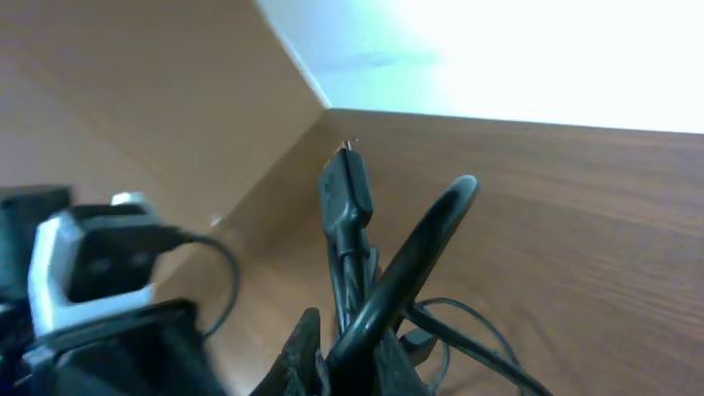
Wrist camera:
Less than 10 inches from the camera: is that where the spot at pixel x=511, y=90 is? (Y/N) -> N
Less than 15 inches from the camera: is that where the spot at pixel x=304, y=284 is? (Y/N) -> N
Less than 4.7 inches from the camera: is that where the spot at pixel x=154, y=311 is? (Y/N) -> N
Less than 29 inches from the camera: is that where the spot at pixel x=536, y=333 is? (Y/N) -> Y
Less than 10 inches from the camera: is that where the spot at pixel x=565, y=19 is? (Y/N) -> N
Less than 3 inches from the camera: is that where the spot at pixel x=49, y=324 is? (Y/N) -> N
